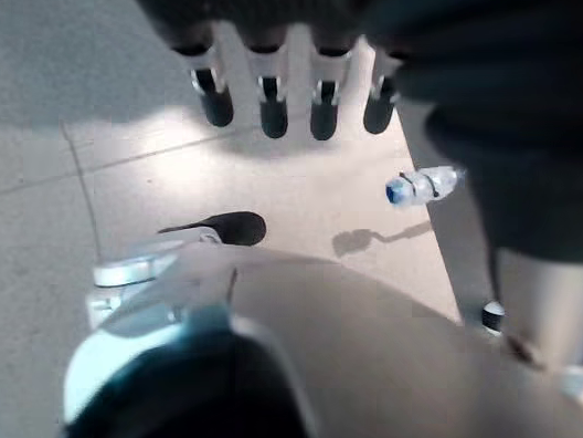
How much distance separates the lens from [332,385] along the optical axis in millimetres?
80

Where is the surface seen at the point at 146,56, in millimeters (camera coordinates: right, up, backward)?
(-243, 270, -627)

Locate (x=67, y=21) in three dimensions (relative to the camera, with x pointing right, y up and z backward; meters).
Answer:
(-0.361, 0.318, -0.614)

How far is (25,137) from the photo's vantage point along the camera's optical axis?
586 millimetres

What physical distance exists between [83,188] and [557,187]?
646 millimetres

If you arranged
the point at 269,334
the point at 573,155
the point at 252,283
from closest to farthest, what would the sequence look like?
1. the point at 573,155
2. the point at 269,334
3. the point at 252,283

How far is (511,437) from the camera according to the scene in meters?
0.087

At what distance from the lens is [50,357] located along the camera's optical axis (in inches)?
21.27

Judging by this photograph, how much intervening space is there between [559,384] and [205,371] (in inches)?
5.41

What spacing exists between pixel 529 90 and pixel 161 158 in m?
0.610

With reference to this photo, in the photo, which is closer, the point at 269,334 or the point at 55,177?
the point at 269,334

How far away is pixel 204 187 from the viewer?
1.999ft

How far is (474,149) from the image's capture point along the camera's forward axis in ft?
0.234

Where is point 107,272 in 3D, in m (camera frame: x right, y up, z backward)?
(-0.125, -0.037, -0.242)

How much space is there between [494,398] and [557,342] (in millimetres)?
25

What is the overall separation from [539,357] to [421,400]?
6.4cm

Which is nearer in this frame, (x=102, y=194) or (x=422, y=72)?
(x=422, y=72)

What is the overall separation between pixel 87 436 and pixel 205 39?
115mm

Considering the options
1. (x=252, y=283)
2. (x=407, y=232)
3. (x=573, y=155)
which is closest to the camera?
(x=573, y=155)

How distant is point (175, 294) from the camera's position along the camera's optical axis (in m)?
0.111

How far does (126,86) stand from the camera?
2.014 feet

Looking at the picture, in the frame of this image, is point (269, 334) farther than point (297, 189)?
No

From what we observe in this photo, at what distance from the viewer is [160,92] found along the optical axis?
61.9cm
